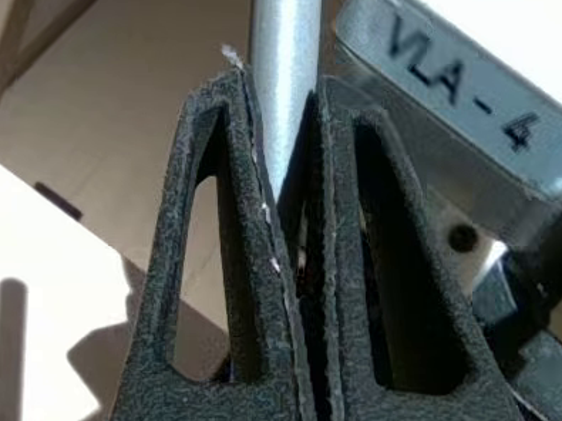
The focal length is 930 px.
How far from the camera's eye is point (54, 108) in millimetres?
1331

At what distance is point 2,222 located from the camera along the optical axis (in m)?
0.338

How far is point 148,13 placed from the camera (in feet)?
4.998

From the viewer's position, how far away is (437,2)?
0.481ft
